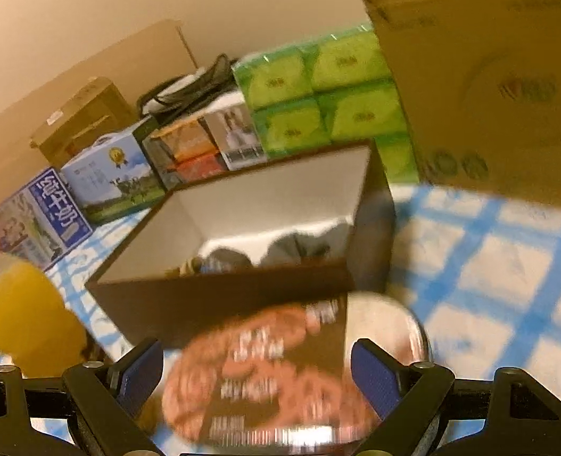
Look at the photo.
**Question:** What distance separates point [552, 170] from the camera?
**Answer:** Approx. 15.0 inches

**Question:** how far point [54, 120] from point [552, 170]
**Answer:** Approx. 66.2 inches

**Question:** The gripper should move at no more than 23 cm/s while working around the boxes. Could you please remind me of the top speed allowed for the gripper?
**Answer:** The gripper's top allowed speed is 23 cm/s.

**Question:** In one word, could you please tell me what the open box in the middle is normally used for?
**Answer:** Storage

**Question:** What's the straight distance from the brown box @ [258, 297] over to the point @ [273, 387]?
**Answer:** Approx. 4.1 inches

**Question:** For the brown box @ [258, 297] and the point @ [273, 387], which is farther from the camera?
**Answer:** The brown box

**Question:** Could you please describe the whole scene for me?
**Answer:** An open brown box with a pale interior and some dark items inside sits on a blue and white checked surface. Behind it are printed cartons, cardboard boxes and a stack of green packages, with a rounded yellow object at the left edge. Two dark gripper fingers reach in from the bottom, near an item with an orange and brown pattern.

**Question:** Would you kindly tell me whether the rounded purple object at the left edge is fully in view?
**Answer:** The rounded object at the left edge is yellow, not purple, and it is only partly in view.

